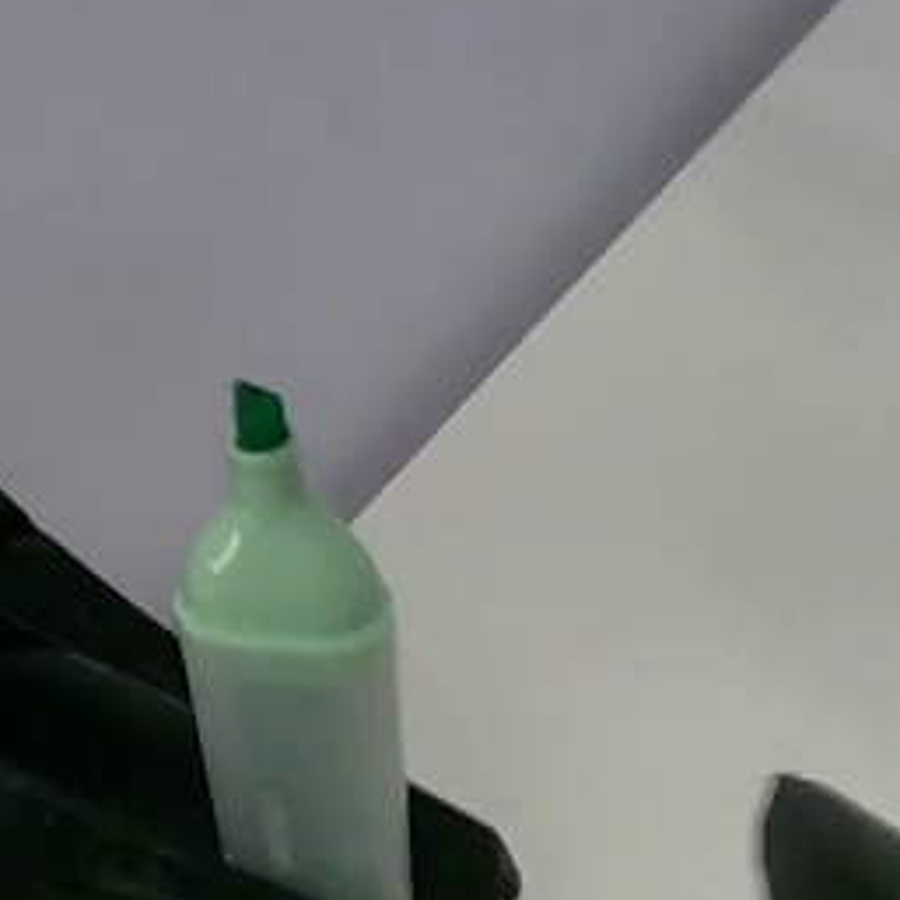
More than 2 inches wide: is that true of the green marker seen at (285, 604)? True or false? False
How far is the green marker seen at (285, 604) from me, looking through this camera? 141 millimeters
